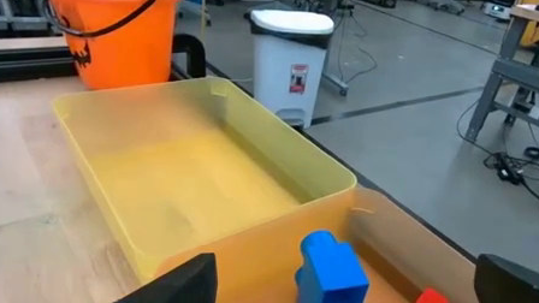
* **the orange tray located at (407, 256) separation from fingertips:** 8.4 inches.
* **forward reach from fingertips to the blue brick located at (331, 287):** 4.3 inches.
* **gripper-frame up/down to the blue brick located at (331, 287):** Down 3.0 inches.
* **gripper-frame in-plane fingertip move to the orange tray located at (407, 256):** Right 2.6 inches, down 3.7 inches.
